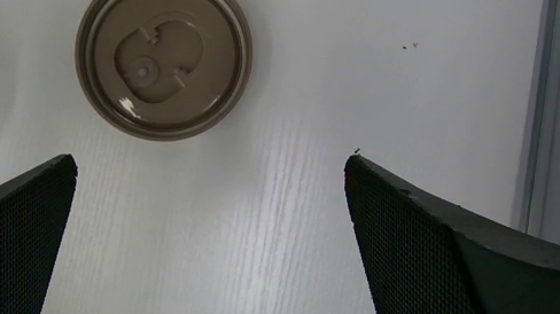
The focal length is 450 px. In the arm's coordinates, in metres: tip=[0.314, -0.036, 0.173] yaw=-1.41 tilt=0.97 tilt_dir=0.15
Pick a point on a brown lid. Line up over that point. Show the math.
Brown lid: at (163, 46)
Spot straight below the gripper: (203, 155)
Offset right in the picture ≈ -0.028 m
Offset up in the picture ≈ 0.075 m
Picture right, in the arm's axes = (cos(yaw), sin(yaw)) = (cos(-1.41), sin(-1.41)) = (0.160, -0.987)
Picture up, in the arm's axes = (-sin(yaw), cos(yaw)) = (0.987, 0.160)
Move = offset right × picture right + offset up × picture up = -0.028 × (0.160, -0.987) + 0.075 × (0.987, 0.160) = (0.070, 0.040) m
Target = tip + move = (0.314, -0.036) + (0.070, 0.040) = (0.384, 0.004) m
Distance to move = √(0.070² + 0.040²) = 0.081 m
Lined up before the move (within 0.02 m)? 0.081 ≥ 0.02, so no
